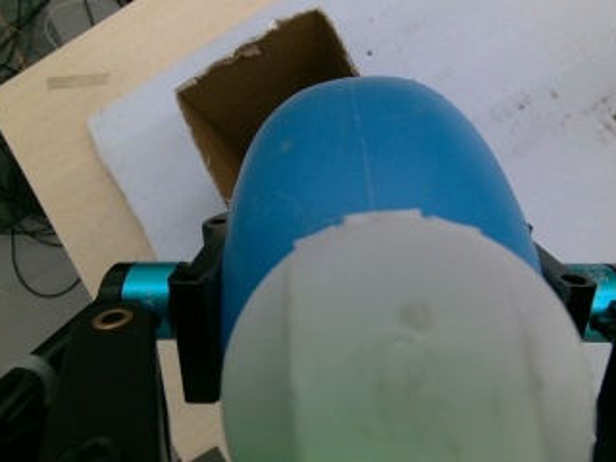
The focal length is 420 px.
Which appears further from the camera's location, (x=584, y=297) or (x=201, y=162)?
(x=201, y=162)

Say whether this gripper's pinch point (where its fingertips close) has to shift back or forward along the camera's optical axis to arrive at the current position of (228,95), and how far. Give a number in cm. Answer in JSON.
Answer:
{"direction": "forward", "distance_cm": 17.4}

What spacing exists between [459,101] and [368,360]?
378 millimetres

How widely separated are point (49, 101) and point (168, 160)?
144 mm

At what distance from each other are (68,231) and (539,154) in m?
0.462

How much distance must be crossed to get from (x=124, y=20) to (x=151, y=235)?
223mm

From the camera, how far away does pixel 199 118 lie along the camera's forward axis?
286 millimetres

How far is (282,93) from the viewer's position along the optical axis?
310mm

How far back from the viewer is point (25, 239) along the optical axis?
1.130 meters

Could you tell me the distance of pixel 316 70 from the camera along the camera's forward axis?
0.300 metres

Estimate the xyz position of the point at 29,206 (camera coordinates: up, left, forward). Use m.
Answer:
(0.064, 0.736, 1.124)

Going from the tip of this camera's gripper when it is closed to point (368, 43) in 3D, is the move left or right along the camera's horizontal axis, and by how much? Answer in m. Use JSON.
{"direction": "right", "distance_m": 0.043}

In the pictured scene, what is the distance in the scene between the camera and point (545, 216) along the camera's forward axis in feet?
1.218

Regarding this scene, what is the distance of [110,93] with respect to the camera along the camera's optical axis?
425 mm

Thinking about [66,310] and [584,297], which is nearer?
[584,297]

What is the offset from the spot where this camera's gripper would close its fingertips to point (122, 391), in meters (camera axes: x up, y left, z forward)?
(-0.019, 0.044, -0.046)

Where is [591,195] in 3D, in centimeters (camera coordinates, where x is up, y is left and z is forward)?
(3.3, -25.9, 36.8)

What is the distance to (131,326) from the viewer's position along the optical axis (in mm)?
80

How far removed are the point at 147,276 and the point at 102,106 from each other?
391mm

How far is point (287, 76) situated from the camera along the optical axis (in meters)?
0.292

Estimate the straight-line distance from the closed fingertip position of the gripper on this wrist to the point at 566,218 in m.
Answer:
0.340

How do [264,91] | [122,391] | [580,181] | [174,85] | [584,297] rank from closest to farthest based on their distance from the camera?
[122,391] < [584,297] < [264,91] < [580,181] < [174,85]

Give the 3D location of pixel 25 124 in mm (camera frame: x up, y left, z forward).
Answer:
(109, 287, 432)

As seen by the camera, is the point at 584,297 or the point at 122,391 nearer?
the point at 122,391

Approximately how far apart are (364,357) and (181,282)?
0.049 metres

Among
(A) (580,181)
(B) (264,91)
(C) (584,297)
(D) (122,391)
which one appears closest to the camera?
(D) (122,391)

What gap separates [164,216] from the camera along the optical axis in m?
0.409
